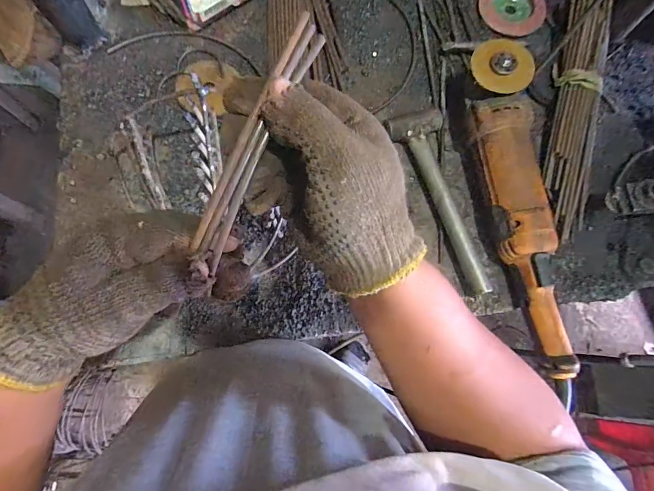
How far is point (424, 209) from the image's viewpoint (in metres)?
0.491

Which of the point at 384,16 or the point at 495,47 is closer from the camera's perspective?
the point at 495,47

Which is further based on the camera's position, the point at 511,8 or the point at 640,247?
the point at 511,8

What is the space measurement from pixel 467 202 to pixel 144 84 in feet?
1.483

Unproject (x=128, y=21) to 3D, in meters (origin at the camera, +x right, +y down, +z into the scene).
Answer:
(-0.275, -0.311, 0.522)

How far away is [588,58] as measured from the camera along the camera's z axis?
504mm

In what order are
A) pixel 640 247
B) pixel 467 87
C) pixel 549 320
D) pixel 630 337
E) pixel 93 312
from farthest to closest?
pixel 630 337 → pixel 467 87 → pixel 640 247 → pixel 549 320 → pixel 93 312

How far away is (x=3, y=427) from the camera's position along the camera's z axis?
24.1cm

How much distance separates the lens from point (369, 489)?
19.3 centimetres

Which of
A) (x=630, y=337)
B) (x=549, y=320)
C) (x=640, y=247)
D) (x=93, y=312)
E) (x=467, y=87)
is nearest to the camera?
(x=93, y=312)

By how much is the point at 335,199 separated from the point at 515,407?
0.191 metres

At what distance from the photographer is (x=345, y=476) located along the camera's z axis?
200 mm

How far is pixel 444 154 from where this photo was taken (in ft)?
1.670

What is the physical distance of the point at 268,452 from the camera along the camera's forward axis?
0.234m

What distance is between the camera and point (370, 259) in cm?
22.2

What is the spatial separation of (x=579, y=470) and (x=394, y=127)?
15.22 inches

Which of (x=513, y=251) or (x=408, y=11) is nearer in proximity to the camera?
(x=513, y=251)

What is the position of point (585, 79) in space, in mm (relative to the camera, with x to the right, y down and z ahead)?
(318, -205, 483)

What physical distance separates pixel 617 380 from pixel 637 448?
0.617ft

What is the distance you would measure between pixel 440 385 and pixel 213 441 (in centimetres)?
14.9

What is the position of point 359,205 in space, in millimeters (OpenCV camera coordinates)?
(17, -21, 202)

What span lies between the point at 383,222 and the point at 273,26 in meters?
0.441

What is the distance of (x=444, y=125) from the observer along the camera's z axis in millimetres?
522
